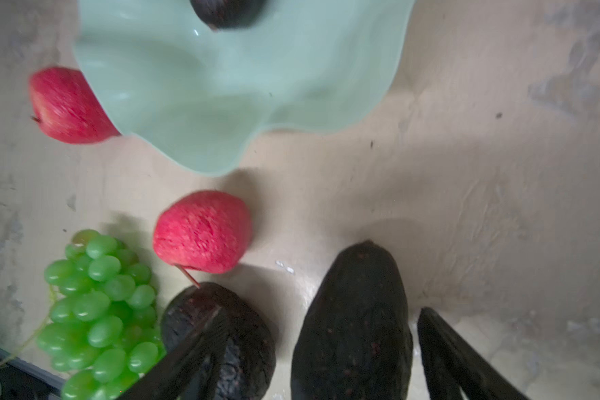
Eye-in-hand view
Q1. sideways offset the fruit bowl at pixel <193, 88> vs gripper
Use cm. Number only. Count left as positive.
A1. 9.1

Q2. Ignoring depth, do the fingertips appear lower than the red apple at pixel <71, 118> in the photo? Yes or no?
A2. Yes.

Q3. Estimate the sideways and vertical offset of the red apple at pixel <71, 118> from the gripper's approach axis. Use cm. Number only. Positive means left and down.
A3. [19.2, -5.6]

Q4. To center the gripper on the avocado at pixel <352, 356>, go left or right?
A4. right

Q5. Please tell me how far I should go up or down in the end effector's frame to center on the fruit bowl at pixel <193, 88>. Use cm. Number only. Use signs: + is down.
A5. -7.6

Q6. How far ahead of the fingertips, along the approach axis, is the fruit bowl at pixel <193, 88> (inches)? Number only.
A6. 4.7

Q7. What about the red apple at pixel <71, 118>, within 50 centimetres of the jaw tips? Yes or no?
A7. Yes.

